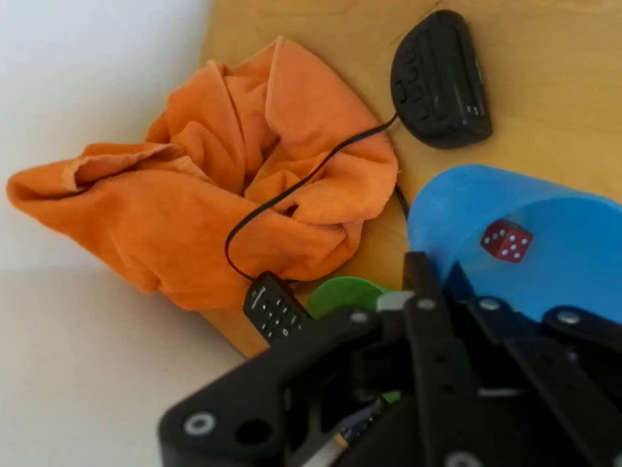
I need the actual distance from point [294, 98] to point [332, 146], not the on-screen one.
0.061 m

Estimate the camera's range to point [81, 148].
0.599 m

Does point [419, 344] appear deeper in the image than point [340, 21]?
no

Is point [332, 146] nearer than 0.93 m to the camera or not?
yes

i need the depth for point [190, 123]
0.473 m

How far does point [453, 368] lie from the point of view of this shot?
0.093 m

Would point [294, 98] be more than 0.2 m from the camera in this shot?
yes

